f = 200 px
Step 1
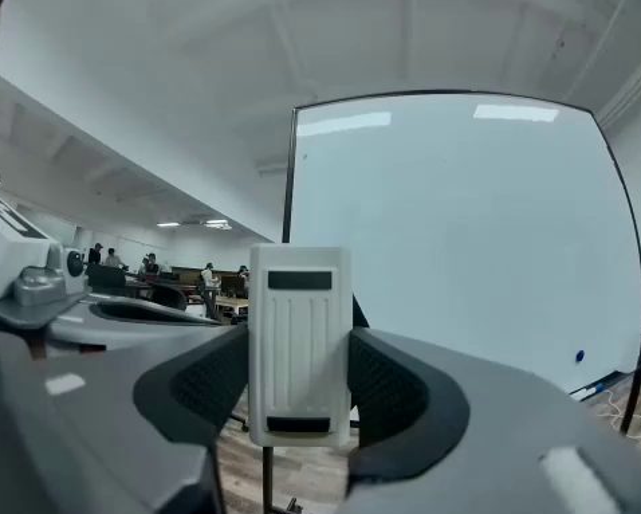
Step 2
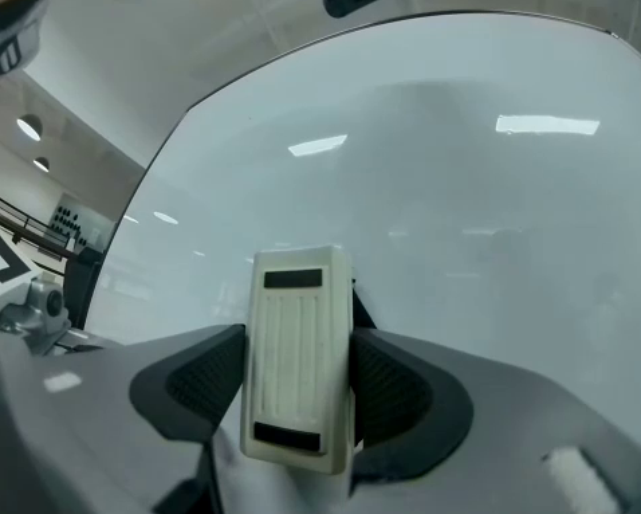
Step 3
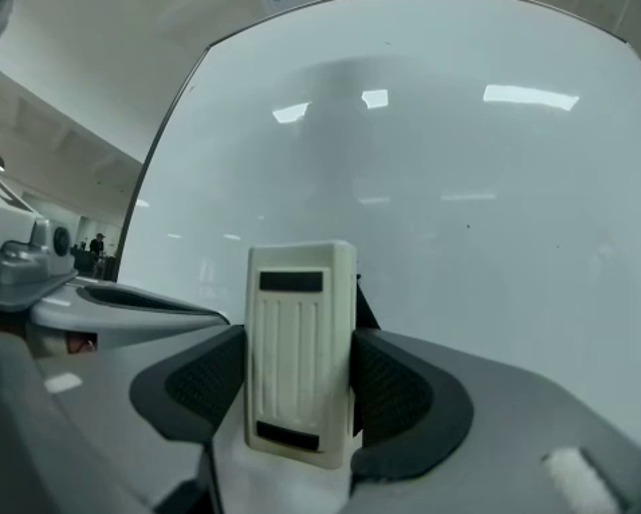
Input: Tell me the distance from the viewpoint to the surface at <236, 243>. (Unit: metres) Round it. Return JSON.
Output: {"answer_m": 0.2}
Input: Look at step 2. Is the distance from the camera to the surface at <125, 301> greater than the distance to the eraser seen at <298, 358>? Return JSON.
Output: {"answer": true}
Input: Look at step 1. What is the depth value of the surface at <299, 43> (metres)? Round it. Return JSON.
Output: {"answer_m": 1.5}
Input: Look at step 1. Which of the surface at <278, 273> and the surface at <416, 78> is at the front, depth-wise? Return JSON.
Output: {"answer": "surface at <278, 273>"}
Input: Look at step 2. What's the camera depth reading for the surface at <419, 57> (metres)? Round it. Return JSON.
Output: {"answer_m": 0.2}
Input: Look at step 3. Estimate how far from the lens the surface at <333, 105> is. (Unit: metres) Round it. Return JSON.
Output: {"answer_m": 0.2}
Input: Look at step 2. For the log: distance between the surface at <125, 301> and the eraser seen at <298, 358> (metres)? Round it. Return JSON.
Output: {"answer_m": 0.4}
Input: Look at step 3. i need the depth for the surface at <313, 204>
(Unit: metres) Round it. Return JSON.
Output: {"answer_m": 0.2}
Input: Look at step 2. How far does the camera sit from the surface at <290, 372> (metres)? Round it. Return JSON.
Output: {"answer_m": 0.1}
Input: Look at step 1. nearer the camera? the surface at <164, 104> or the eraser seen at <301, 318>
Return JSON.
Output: {"answer": "eraser seen at <301, 318>"}
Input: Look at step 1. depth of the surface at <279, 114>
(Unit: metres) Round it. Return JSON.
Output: {"answer_m": 2.6}
